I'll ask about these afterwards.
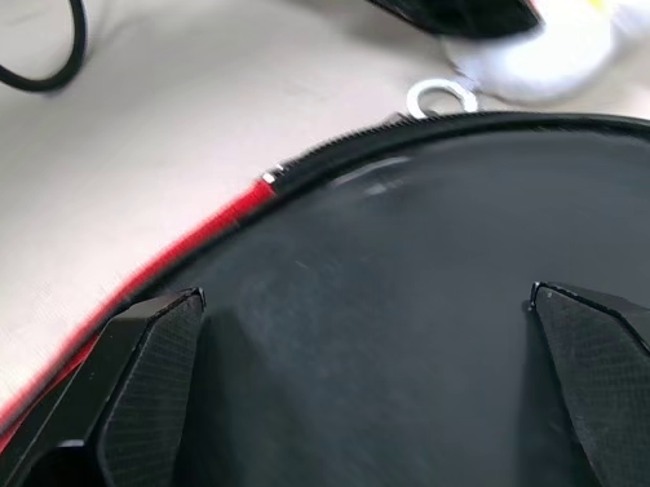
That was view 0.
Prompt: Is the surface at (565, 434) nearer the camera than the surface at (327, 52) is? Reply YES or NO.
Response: YES

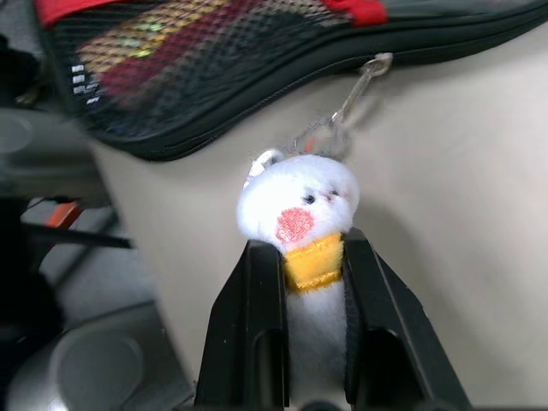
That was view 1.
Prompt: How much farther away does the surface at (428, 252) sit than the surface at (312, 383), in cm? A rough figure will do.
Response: approximately 5 cm

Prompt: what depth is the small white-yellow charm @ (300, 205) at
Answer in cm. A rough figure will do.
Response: approximately 8 cm

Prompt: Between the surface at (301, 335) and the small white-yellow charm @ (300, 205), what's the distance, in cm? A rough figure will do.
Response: approximately 3 cm

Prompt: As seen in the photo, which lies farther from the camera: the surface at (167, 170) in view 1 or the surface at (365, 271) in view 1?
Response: the surface at (167, 170) in view 1

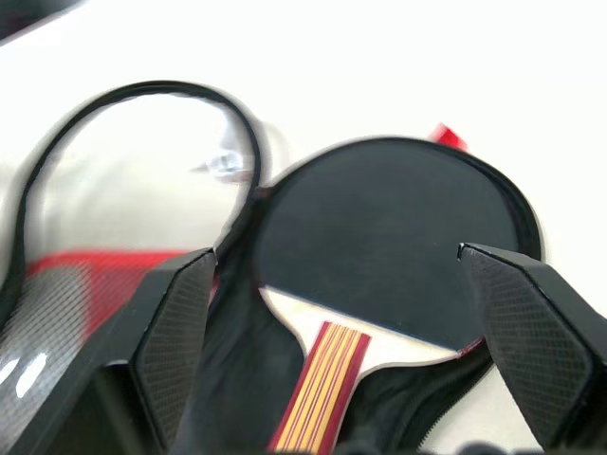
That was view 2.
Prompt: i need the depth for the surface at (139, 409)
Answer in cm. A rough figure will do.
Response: approximately 6 cm

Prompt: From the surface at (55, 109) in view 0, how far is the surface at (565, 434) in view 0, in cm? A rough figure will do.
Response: approximately 17 cm

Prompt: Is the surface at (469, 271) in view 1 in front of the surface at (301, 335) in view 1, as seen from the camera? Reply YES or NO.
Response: NO

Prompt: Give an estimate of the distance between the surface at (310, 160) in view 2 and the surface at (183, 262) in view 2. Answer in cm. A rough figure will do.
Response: approximately 16 cm

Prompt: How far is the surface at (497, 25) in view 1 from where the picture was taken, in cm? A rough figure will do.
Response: approximately 13 cm

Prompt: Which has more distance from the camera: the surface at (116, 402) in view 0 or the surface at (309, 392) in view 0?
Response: the surface at (309, 392) in view 0

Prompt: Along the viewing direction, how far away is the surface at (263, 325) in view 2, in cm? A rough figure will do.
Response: approximately 18 cm

